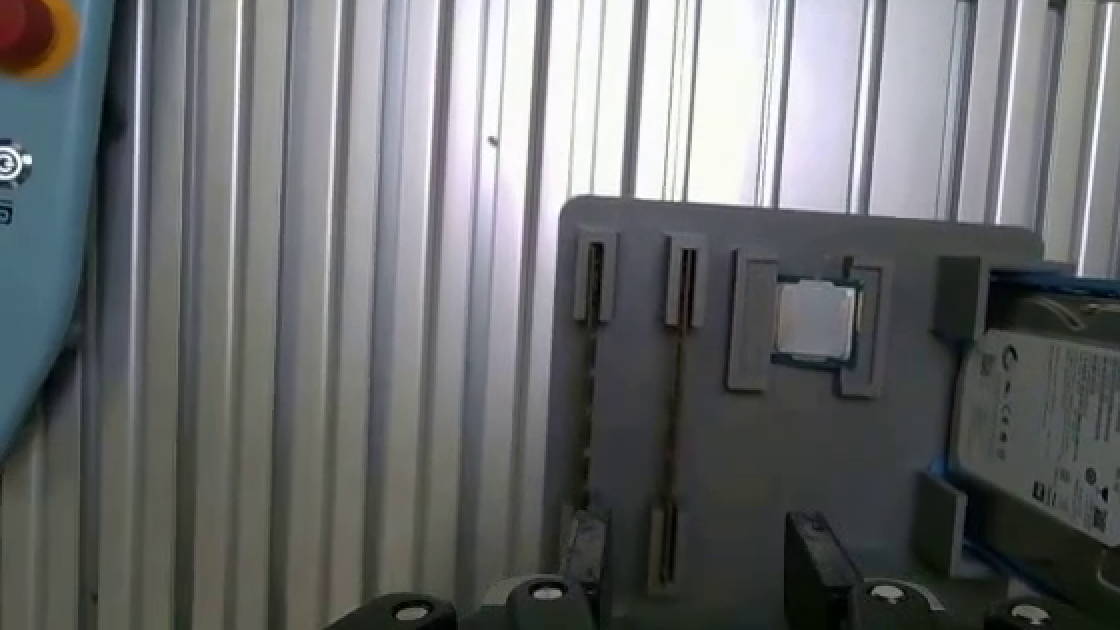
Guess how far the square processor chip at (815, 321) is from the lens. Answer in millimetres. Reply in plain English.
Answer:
The square processor chip at (815, 321) sits 324 millimetres from the camera.
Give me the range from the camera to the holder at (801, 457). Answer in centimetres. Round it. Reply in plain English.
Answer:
The depth of the holder at (801, 457) is 34 centimetres.
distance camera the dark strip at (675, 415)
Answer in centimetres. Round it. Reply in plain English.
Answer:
In this image, the depth of the dark strip at (675, 415) is roughly 33 centimetres.
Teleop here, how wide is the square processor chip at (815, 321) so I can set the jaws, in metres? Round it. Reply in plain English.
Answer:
The span of the square processor chip at (815, 321) from edge to edge is 0.03 metres.
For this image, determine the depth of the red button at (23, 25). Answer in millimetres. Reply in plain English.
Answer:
From the viewpoint of this photo, the red button at (23, 25) is 269 millimetres away.
